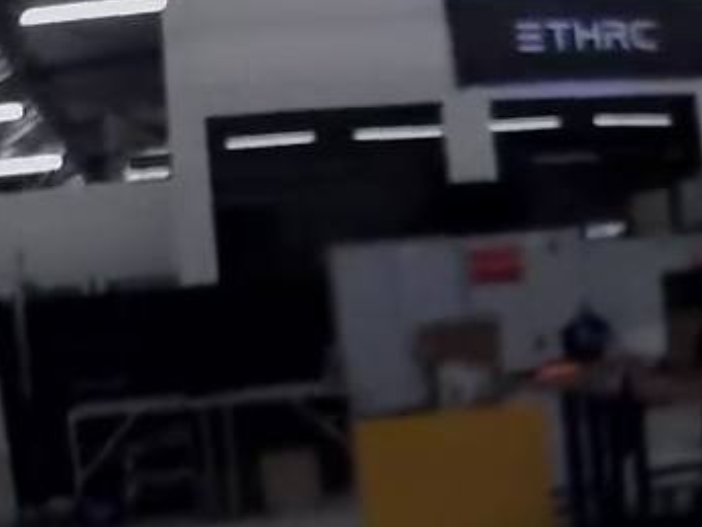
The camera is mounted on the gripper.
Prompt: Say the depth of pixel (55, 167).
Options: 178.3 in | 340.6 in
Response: 178.3 in

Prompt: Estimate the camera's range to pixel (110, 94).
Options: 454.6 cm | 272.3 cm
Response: 454.6 cm

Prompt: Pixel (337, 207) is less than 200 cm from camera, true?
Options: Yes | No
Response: No

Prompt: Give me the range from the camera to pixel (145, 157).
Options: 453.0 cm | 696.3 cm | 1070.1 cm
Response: 453.0 cm

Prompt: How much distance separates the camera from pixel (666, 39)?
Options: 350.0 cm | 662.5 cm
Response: 350.0 cm

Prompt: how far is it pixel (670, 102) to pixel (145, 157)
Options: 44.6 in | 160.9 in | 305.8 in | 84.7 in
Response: 84.7 in

